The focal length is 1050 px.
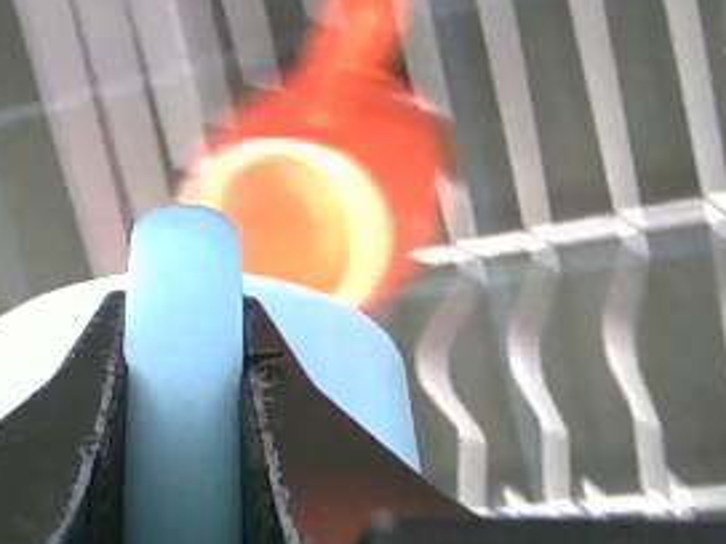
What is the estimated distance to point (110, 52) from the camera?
424 mm

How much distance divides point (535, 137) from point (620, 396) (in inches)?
4.29

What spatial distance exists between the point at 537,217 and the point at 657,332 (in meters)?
0.064

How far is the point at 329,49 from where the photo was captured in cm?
32.0

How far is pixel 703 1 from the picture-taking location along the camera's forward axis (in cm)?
39.0

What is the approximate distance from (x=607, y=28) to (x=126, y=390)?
327 mm

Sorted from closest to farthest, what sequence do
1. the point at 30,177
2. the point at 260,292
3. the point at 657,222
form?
the point at 260,292 < the point at 657,222 < the point at 30,177

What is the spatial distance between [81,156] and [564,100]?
20.0cm

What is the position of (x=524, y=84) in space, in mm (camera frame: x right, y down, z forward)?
(60, -72, 407)

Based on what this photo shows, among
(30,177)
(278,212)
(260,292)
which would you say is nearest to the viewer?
(260,292)

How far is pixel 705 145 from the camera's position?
1.328 ft

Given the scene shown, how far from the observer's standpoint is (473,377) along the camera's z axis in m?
0.443

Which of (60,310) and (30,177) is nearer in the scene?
(60,310)

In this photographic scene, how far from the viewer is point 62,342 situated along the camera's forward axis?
0.160 m

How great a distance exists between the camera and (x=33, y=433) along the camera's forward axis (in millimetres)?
91

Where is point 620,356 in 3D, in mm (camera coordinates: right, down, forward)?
(99, 32, 432)

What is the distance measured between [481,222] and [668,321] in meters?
0.080

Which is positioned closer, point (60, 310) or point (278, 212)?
point (60, 310)

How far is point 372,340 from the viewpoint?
0.174 meters

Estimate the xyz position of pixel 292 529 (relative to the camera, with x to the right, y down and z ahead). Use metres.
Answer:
(-0.005, 0.017, 0.071)

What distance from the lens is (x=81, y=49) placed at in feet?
1.396

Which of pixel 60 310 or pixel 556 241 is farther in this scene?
pixel 556 241

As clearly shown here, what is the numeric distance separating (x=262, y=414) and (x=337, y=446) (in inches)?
0.40
